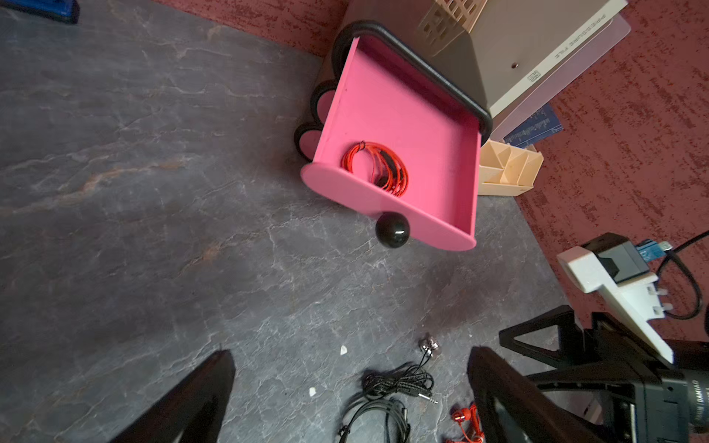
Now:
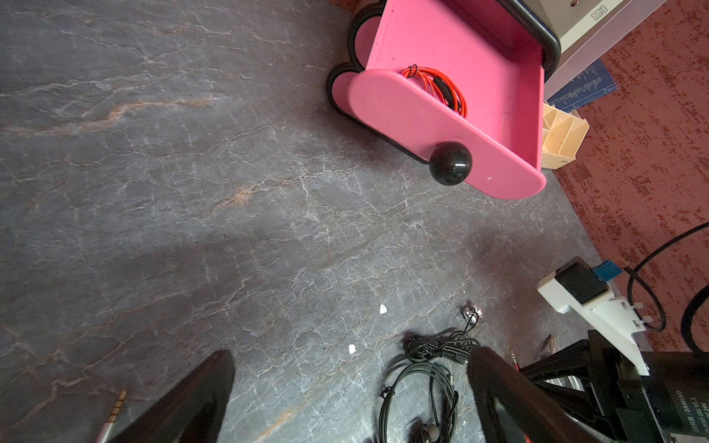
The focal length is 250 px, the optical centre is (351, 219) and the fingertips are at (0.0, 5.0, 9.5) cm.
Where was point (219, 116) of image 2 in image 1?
[191, 176]
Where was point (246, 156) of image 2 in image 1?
[216, 213]
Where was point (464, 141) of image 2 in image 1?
[403, 213]
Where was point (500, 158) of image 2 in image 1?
[435, 225]
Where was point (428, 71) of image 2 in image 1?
[375, 145]
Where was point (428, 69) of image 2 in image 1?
[375, 144]
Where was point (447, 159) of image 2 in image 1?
[388, 227]
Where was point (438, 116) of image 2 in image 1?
[377, 196]
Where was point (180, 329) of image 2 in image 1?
[148, 389]
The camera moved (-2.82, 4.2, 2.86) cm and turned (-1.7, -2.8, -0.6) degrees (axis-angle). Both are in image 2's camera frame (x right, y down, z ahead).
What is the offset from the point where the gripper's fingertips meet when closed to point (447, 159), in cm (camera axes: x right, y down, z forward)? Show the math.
Same point in image 1: (388, 227)
Lens distortion: small
Corrected for the turn = (388, 227) rotated by (1.7, 2.8, 0.6) degrees = (401, 220)
Parallax in y = 220 - 159 = 61 px
Pixels from centre = 220 - 219 = 1 px
Depth = (focal length * move down - pixels from centre * move ahead) / parallax = (250 * 4.2 - 1 * 2.86) / 61 = (1050 - 2.86) / 61 = 1047.14 / 61 = 17.2 cm
Right of the camera ~ 6.6 cm
Down from the camera ~ -3.9 cm
Offset = (right, down, depth) - fingertips = (6.6, -3.9, 17.2) - (0.0, 5.0, 9.5) = (6.6, -8.9, 7.7) cm
Is that point where the fingertips would close? no
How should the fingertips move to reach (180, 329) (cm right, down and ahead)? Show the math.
Same point in image 1: (148, 389)
Lens distortion: small, but non-square pixels can throw off triangulation
Depth ~ 17.0 cm
Right of the camera ~ -11.7 cm
Down from the camera ~ 7.1 cm
Offset = (right, down, depth) - fingertips = (-11.7, 7.1, 17.0) - (0.0, 5.0, 9.5) = (-11.7, 2.1, 7.5) cm
Is that point where the fingertips would close? no
